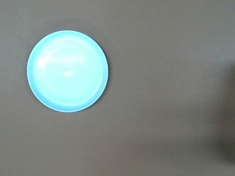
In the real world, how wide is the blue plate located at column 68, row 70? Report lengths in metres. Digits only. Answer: 0.186
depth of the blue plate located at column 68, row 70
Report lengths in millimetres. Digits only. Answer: 592
